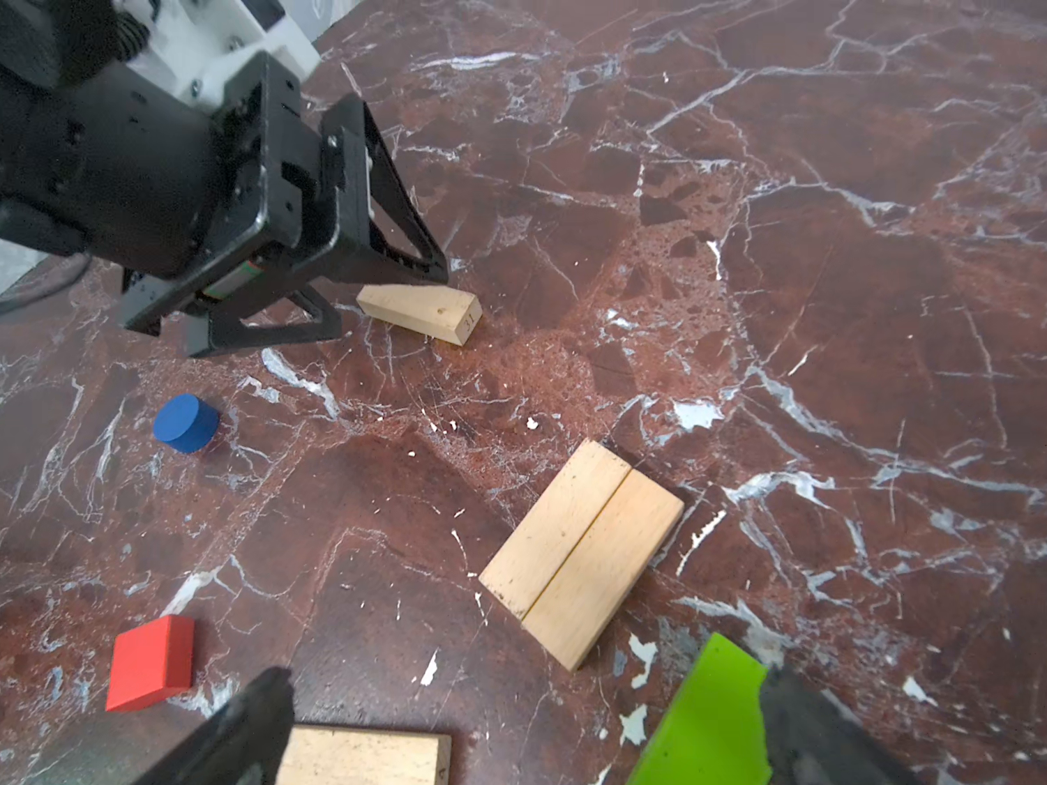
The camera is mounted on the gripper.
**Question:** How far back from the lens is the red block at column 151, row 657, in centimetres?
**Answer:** 21.2 centimetres

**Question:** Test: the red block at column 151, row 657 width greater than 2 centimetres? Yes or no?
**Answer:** yes

